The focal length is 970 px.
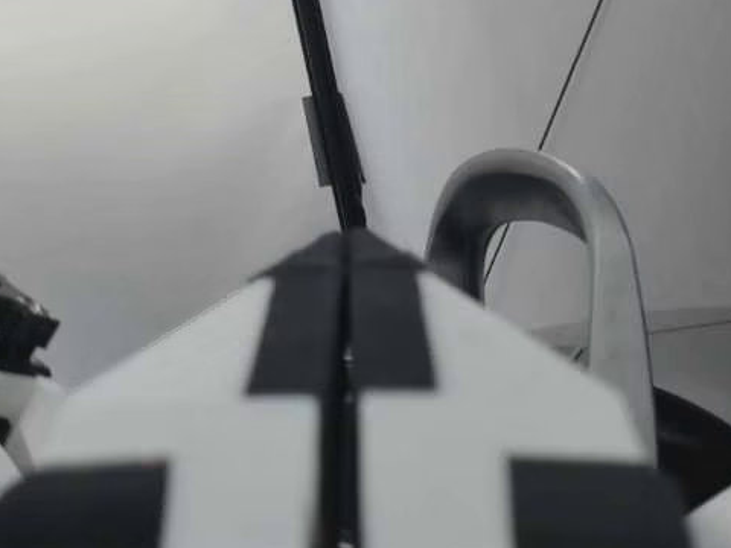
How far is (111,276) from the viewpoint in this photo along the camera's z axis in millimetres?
928

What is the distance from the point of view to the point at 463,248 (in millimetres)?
328

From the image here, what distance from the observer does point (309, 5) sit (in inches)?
32.90

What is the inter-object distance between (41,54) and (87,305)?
9.46 inches

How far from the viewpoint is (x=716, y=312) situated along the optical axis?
0.401m

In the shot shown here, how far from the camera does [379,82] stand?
774 millimetres

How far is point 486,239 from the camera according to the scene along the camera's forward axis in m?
0.326

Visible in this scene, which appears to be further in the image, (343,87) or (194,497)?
(343,87)

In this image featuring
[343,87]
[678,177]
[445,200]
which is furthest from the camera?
[343,87]

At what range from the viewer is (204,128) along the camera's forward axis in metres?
0.907

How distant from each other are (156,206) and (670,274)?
54.5 cm

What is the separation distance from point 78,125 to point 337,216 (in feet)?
0.839

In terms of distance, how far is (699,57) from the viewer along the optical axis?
0.454 m

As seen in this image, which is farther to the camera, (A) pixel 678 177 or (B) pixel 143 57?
(B) pixel 143 57

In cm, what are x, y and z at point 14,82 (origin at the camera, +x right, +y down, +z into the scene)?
(-32.0, -17.4, 87.2)

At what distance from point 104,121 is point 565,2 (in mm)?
503

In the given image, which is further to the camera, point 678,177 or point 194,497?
point 678,177

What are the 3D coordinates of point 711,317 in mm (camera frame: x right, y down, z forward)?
(138, 17, 390)

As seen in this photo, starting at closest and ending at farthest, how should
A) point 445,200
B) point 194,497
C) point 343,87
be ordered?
point 194,497 < point 445,200 < point 343,87

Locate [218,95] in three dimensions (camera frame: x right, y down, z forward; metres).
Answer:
(-0.137, -0.168, 0.902)

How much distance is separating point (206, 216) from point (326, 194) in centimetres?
11.7

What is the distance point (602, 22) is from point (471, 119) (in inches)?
6.14

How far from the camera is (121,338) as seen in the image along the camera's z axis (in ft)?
3.100
